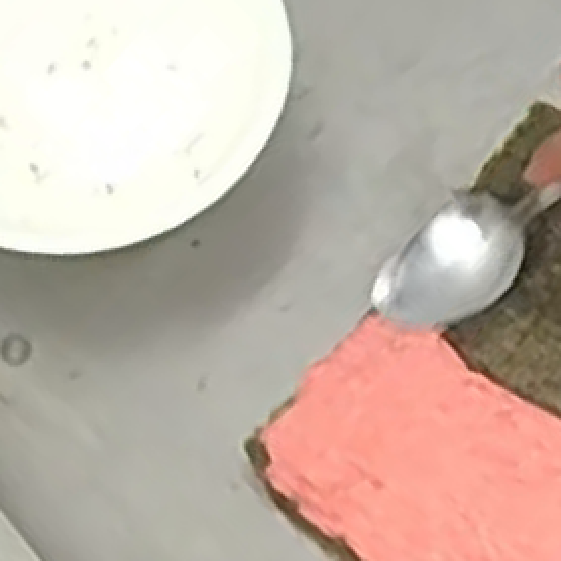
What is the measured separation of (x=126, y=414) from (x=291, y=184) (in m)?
0.105

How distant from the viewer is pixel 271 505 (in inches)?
19.26

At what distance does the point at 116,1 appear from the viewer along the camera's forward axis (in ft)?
1.824

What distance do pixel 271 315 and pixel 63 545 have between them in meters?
0.109

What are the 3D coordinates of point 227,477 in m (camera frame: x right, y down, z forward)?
(-0.019, 0.068, 0.496)

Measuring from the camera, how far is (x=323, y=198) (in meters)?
0.536

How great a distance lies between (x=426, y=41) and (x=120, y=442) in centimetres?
19.7

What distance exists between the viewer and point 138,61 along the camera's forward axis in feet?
1.801

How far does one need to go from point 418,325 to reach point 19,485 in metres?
0.149

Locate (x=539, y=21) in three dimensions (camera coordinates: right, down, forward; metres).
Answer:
(0.100, -0.100, 0.565)

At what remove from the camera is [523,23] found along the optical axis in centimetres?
56.5

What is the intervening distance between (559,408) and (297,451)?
92mm

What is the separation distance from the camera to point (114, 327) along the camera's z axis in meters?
0.522

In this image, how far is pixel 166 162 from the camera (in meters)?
0.529

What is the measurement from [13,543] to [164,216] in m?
0.130

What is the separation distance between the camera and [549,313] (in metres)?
0.509

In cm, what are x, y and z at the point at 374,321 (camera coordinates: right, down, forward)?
(3.3, 1.5, 51.0)

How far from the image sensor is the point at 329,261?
1.725ft
